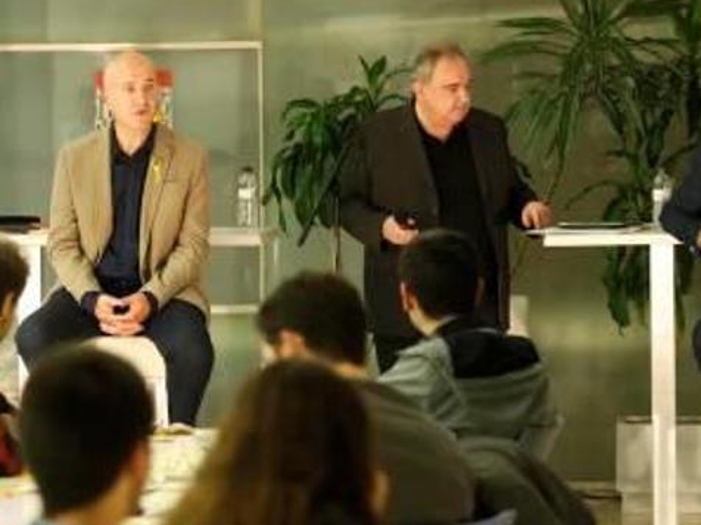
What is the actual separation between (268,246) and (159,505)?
7850 millimetres

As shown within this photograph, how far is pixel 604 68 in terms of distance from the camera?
14.4m

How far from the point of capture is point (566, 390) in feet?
50.5

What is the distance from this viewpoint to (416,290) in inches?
334

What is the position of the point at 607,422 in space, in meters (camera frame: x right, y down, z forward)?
(1.05, 0.66, 15.39)

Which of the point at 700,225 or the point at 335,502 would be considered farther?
the point at 700,225

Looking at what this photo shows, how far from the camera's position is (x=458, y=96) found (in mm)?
12908

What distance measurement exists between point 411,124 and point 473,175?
0.28m

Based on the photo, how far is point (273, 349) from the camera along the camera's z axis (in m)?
7.37

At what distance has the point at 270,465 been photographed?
4827 mm

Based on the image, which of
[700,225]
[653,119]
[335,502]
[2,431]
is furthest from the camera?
[653,119]

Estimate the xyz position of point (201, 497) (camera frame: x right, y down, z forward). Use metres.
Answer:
(-0.19, 0.31, 4.87)

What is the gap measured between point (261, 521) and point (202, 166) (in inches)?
316

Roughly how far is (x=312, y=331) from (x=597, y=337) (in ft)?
27.4

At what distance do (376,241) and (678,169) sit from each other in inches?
98.4

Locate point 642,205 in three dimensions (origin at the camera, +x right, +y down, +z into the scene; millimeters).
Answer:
(1118, -220, 14337)

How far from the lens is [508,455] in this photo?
7561mm

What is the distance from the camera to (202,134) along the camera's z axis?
49.9 feet

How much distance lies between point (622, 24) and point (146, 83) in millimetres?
2969

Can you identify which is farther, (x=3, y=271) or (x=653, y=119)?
(x=653, y=119)

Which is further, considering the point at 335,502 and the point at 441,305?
the point at 441,305

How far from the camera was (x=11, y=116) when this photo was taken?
15.3m

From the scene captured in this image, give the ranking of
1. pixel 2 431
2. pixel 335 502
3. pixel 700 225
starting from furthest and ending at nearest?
pixel 700 225
pixel 2 431
pixel 335 502
